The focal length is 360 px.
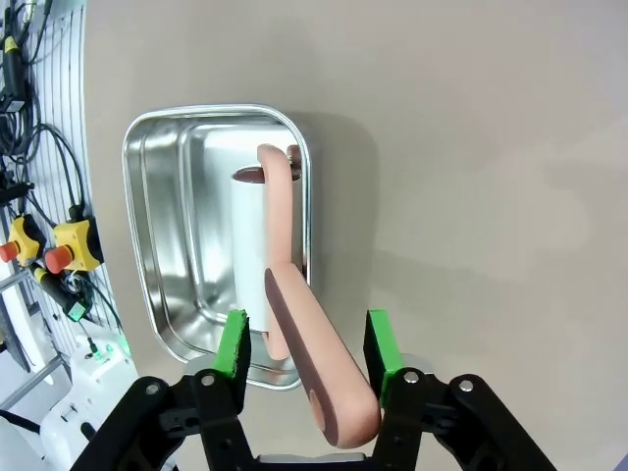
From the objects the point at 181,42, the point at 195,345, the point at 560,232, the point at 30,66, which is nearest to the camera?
the point at 560,232

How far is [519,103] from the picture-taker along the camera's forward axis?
173 millimetres

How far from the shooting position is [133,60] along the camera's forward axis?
236 mm

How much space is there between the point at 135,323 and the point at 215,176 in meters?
0.21

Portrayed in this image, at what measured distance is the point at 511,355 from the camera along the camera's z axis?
22.8cm

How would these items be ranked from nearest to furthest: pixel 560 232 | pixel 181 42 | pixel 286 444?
pixel 560 232 < pixel 181 42 < pixel 286 444

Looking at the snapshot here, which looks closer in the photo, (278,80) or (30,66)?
(278,80)

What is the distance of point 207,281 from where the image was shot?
286 millimetres

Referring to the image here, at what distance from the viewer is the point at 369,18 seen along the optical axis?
0.595 ft

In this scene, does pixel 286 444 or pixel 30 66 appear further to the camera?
pixel 30 66

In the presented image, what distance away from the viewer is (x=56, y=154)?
499 millimetres

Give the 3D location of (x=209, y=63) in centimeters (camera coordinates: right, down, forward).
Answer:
(-7.4, -12.6, 22.0)

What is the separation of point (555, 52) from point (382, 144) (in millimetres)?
126

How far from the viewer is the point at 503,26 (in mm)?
159

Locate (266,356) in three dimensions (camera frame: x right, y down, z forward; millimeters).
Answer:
(-36, 85, 254)

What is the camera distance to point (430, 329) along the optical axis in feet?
0.79

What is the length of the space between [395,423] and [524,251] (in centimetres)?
16.9

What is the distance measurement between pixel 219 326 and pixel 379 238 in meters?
0.15

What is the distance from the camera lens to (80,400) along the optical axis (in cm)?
49.2

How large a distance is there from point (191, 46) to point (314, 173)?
13.2 centimetres

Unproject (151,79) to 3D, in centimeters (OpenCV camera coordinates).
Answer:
(-12.8, -12.7, 23.8)

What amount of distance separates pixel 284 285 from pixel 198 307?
153 mm

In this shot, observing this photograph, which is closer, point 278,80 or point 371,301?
point 278,80
